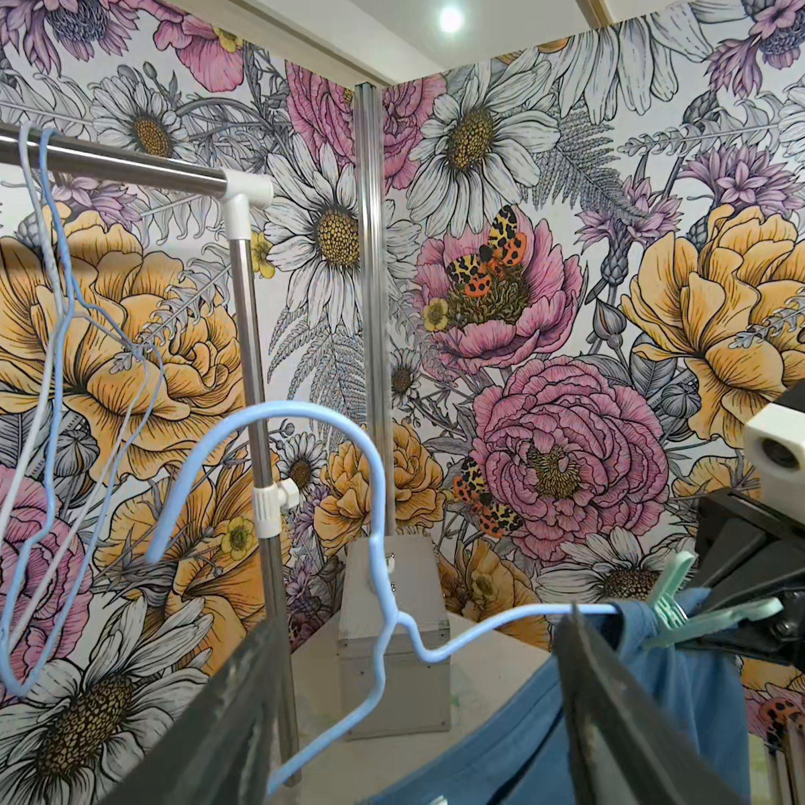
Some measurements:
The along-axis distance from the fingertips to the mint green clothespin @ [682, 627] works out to 3.3 inches.
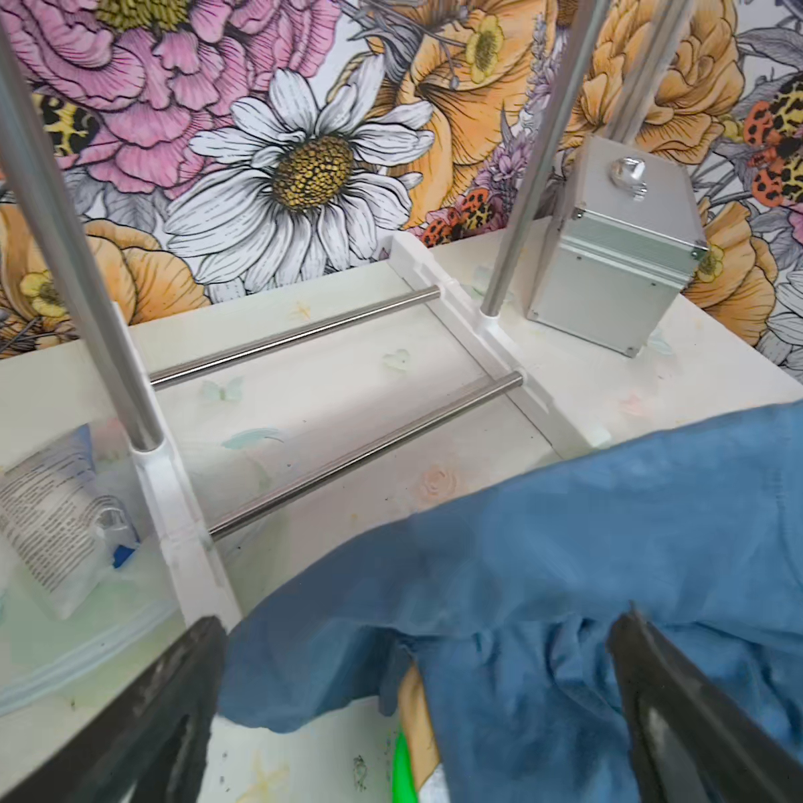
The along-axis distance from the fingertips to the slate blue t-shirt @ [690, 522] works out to 3.6 inches.
